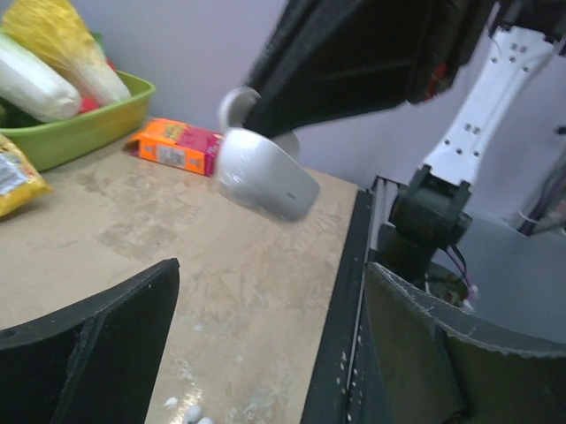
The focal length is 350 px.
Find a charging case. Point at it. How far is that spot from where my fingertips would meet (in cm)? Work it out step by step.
Where the fingertips would meet: at (269, 271), depth: about 14.8 cm
Charging case: at (260, 176), depth: about 12.8 cm
Forward = object depth - fingertip depth = 12.8 - 14.8 = -2.0 cm
Right of the fingertips: about -0.2 cm
Down from the fingertips: about -3.9 cm
Total distance = sqrt(forward^2 + right^2 + down^2) = sqrt((-2.0)^2 + (-0.2)^2 + (-3.9)^2) = 4.4 cm
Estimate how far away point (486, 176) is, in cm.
66.7
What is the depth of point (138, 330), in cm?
10.2
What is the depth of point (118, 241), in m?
0.424
